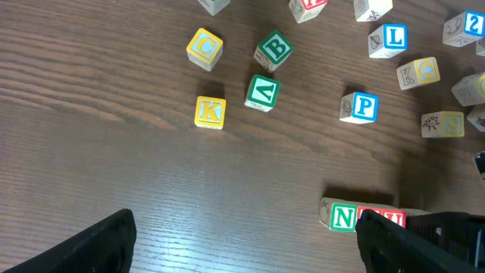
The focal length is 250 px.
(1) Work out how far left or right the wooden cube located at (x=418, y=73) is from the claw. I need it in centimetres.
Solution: right by 20.7
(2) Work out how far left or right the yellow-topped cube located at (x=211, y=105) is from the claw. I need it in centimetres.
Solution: left by 3.4
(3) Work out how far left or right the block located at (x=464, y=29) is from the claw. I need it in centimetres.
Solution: right by 27.1
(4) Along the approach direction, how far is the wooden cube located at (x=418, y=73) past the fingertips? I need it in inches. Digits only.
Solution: 8.8
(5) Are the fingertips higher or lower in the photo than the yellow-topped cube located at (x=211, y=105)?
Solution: lower
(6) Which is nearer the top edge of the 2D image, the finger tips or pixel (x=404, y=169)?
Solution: pixel (x=404, y=169)
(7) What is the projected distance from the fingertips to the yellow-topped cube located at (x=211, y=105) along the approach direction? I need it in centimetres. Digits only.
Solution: 17.6
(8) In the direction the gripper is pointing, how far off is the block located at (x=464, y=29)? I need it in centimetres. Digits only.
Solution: 25.8
